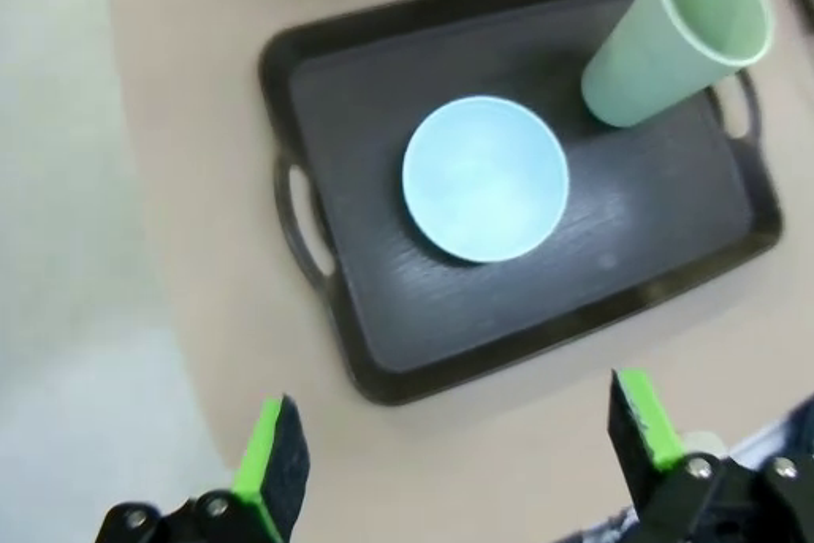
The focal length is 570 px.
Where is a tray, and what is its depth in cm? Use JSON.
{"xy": [672, 201], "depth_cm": 48.6}
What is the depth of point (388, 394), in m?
0.39
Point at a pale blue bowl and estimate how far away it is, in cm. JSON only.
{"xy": [485, 168], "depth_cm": 41.7}
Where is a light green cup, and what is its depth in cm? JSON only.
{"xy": [662, 70], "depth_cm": 34.9}
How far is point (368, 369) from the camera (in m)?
0.40
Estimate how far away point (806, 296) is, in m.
0.52
